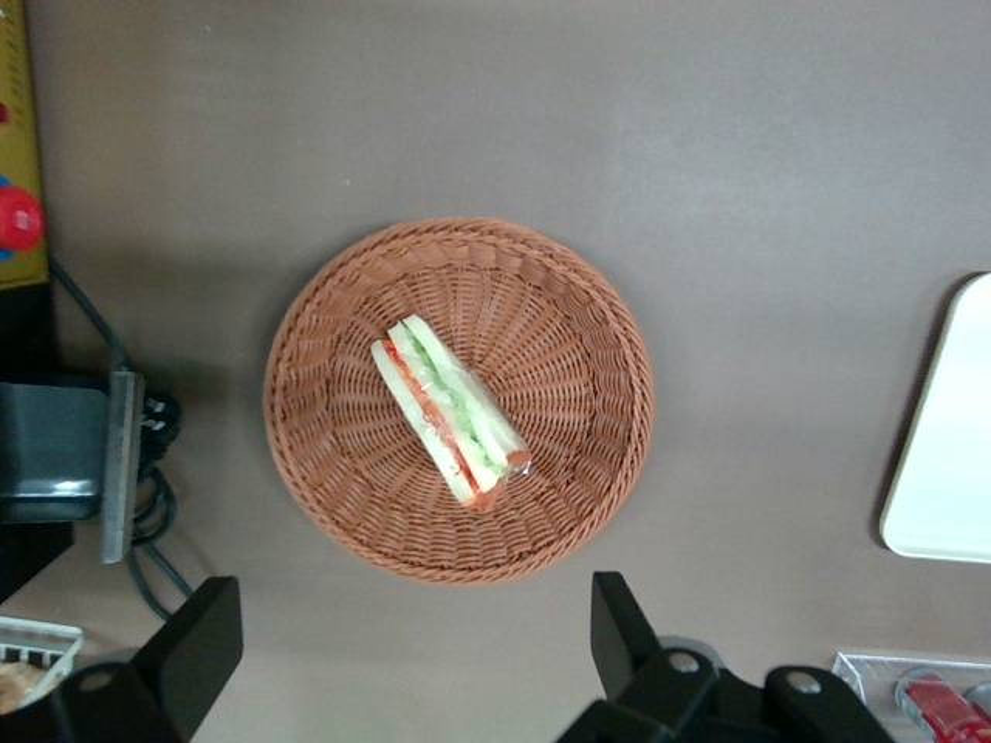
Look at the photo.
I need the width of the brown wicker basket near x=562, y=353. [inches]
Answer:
Close to 11.4 inches.
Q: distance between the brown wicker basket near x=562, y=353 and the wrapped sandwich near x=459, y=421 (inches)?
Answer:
Approximately 4.8 inches.
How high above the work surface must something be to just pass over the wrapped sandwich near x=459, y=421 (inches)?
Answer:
Its top is 5.2 inches up.
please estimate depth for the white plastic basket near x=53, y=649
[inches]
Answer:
21.3 inches or so.
